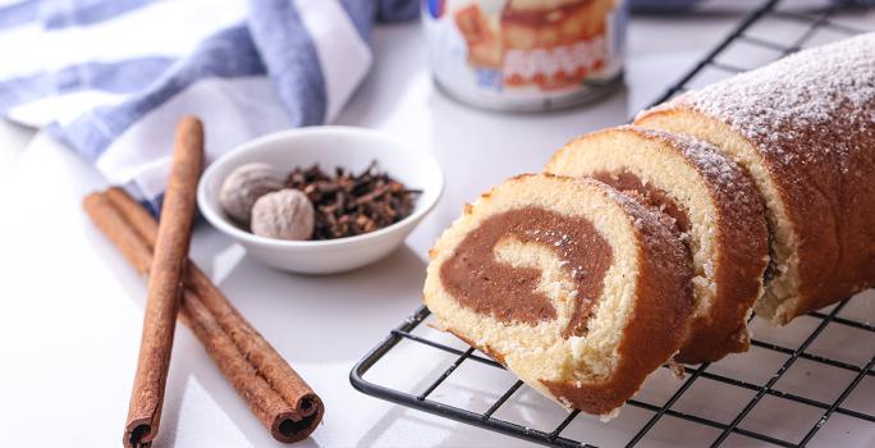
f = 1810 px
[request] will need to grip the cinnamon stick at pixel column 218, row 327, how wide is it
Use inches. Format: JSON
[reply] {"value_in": 0.6}
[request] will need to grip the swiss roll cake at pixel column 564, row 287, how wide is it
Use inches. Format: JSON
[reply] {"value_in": 3.0}
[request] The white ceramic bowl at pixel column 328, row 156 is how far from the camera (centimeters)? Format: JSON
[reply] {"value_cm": 68.5}
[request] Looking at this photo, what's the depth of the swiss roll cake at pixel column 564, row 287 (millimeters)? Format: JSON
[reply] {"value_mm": 529}
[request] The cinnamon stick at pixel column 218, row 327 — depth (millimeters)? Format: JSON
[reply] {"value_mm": 591}
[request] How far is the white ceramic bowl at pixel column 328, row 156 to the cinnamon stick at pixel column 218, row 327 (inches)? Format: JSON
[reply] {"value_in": 4.5}
